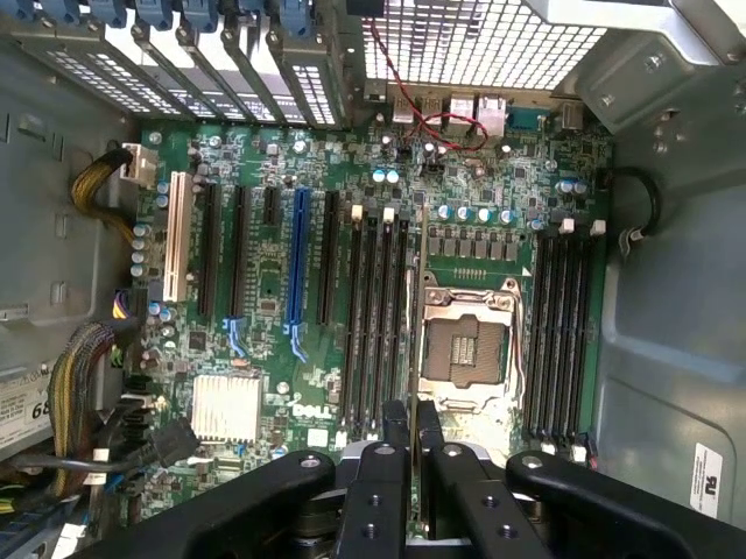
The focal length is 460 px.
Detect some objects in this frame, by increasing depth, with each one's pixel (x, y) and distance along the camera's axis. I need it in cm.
- yellow black cable bundle: [71, 416], 23.7 cm
- yellow black cable bundle: [85, 189], 24.6 cm
- black cable connector: [175, 441], 26.8 cm
- yellow black cable bundle: [120, 310], 27.9 cm
- black cable connector: [122, 410], 29.4 cm
- green motherboard: [284, 274], 31.4 cm

